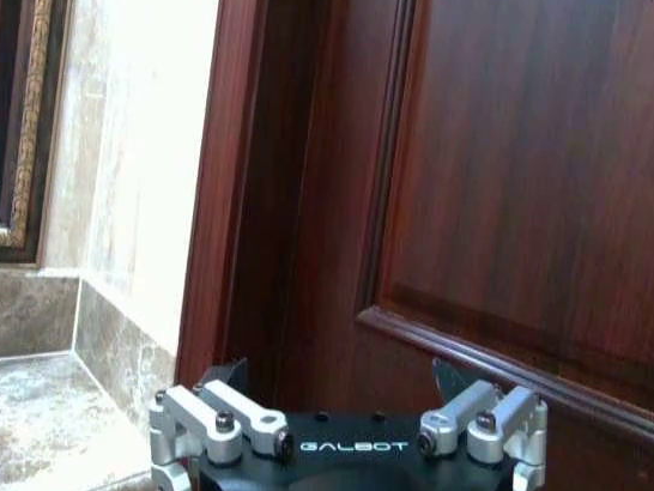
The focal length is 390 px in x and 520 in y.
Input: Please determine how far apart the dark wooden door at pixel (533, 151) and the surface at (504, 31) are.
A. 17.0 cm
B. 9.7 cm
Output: B. 9.7 cm
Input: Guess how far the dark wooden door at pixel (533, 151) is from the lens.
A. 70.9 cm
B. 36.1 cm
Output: B. 36.1 cm
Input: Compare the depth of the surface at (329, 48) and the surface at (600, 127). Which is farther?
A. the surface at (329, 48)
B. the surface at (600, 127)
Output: A. the surface at (329, 48)
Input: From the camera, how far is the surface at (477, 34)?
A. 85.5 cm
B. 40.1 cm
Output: B. 40.1 cm
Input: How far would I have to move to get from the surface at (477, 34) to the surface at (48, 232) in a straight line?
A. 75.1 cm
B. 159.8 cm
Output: A. 75.1 cm
